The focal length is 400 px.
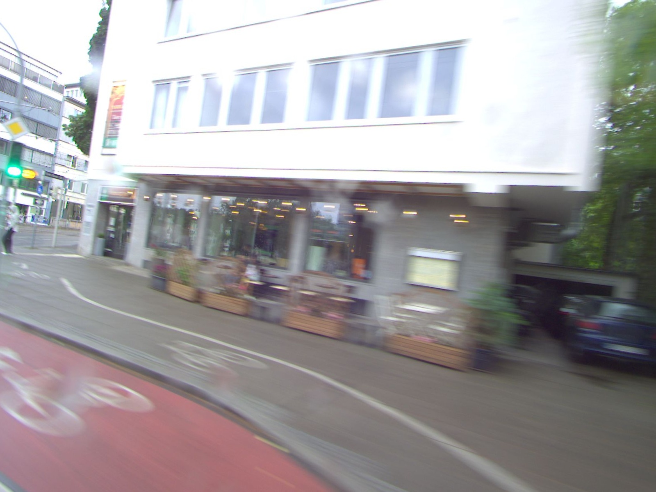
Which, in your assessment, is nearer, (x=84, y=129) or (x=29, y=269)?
(x=29, y=269)

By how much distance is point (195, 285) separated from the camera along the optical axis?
945 cm

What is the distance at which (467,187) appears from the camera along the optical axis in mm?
9096

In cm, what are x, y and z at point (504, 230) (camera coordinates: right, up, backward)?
(429, 35, -1016)

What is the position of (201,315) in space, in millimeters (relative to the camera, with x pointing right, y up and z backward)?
(-2633, -1394, -8249)

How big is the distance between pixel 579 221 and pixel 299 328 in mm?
8600

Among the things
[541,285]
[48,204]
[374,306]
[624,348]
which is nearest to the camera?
[624,348]

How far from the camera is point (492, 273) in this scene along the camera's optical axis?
31.9ft

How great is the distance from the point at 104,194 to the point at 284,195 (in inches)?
342

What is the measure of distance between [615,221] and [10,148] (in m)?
54.0

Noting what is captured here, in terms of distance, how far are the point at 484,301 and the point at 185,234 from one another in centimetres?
1717

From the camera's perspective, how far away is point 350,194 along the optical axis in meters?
11.5

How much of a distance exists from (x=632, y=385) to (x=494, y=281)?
3090 mm

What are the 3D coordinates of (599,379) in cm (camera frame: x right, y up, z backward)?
(540, -256, -832)

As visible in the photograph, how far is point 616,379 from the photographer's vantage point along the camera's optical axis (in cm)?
820

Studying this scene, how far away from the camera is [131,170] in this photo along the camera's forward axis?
13665 millimetres

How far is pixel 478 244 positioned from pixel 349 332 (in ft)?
12.5

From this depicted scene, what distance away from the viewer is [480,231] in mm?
9937

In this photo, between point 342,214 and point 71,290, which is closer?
point 71,290

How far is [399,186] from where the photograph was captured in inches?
385

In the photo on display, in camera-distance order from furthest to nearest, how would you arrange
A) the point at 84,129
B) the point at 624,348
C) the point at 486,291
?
the point at 84,129 > the point at 624,348 > the point at 486,291

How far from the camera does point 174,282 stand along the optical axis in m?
10.2
